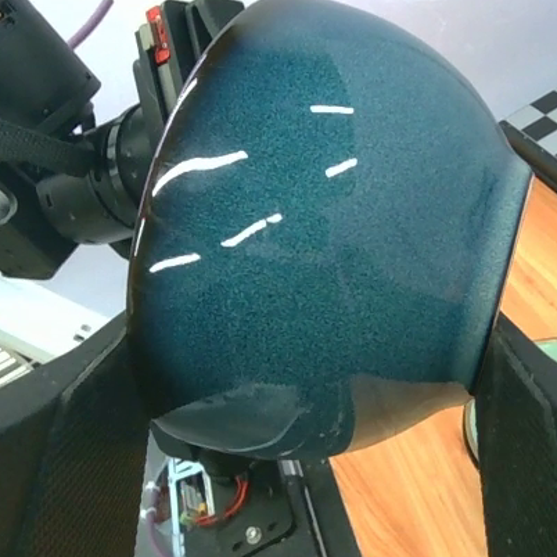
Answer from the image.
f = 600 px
the teal bowl near (340, 179) - width:
73 mm
